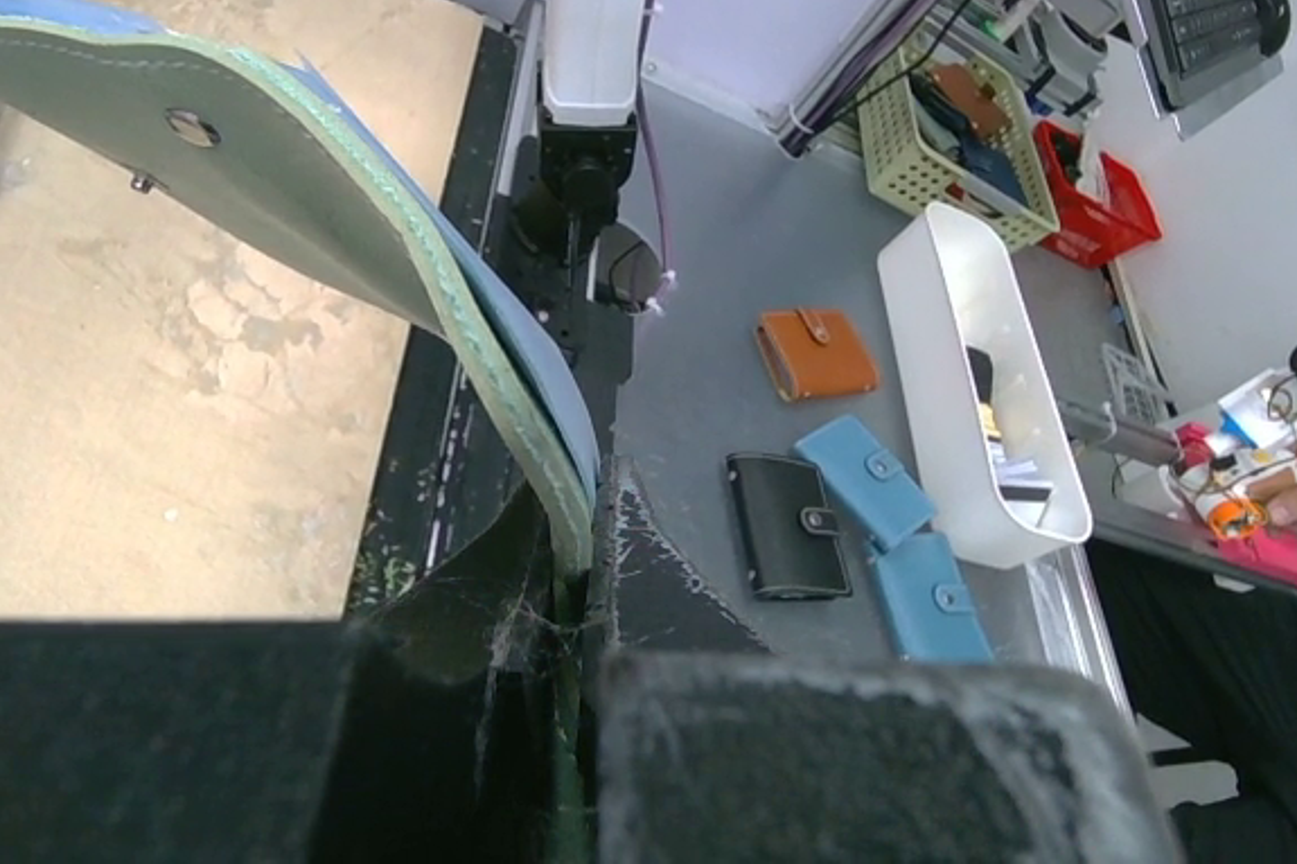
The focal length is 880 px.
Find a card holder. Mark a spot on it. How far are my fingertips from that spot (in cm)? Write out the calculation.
Where the fingertips would meet: at (589, 478), depth ≈ 14.8 cm
Card holder: at (790, 526), depth ≈ 61.6 cm
Forward = object depth - fingertip depth = 61.6 - 14.8 = 46.8 cm
Right of the fingertips ≈ 11.5 cm
Down from the fingertips ≈ 11.3 cm
Distance = √(forward² + right² + down²) = √(46.8² + 11.5² + 11.3²) = 49.5 cm
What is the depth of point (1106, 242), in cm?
293.8
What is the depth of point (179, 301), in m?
0.52
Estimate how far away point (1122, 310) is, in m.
2.90
